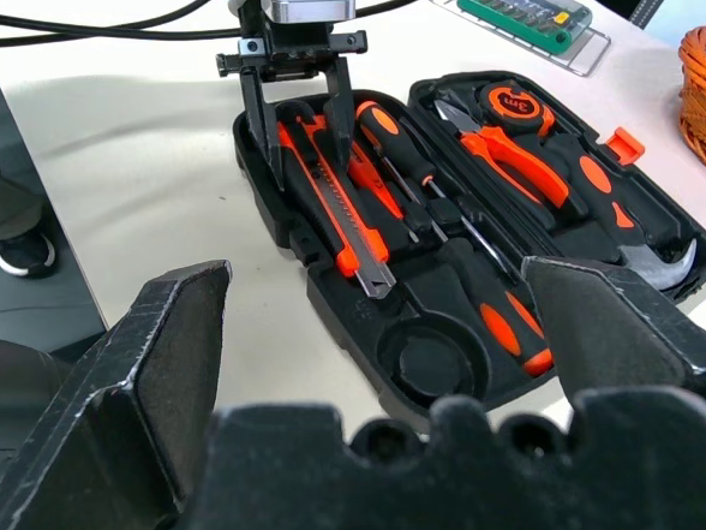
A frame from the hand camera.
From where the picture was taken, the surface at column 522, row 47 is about 54 centimetres away.
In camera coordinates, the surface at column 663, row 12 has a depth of 74 centimetres.
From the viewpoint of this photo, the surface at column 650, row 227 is 34 centimetres away.
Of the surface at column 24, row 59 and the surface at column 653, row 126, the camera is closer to the surface at column 24, row 59.
